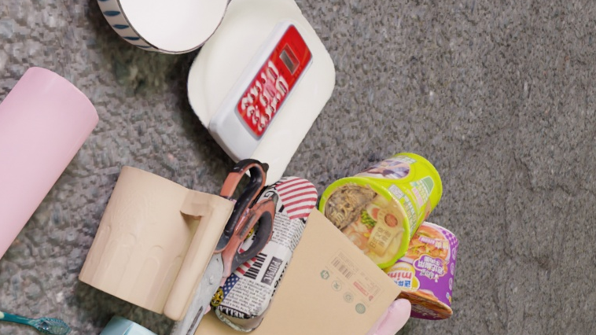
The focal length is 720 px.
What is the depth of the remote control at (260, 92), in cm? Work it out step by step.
Edge pixels: (302, 36), (224, 148)
Physical size parallel to the image plane ≈ 12.7 cm
Size in pixels = sqrt((302 - 224)^2 + (148 - 36)^2) = 136 px
Distance = focal length * physical size / size in pixels = 720 * 12.7 / 136 = 67.2 cm
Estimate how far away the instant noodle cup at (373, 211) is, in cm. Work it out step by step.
Edge pixels: (426, 158), (349, 239)
Physical size parallel to the image plane ≈ 12.8 cm
Size in pixels = sqrt((426 - 349)^2 + (239 - 158)^2) = 112 px
Distance = focal length * physical size / size in pixels = 720 * 12.8 / 112 = 82.3 cm
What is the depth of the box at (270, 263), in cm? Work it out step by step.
Edge pixels: (300, 177), (230, 327)
Physical size parallel to the image plane ≈ 16.3 cm
Size in pixels = sqrt((300 - 230)^2 + (327 - 177)^2) = 166 px
Distance = focal length * physical size / size in pixels = 720 * 16.3 / 166 = 70.7 cm
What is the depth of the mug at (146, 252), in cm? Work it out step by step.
Edge pixels: (179, 184), (130, 302)
Physical size parallel to the image plane ≈ 10.7 cm
Size in pixels = sqrt((179 - 130)^2 + (302 - 184)^2) = 128 px
Distance = focal length * physical size / size in pixels = 720 * 10.7 / 128 = 60.2 cm
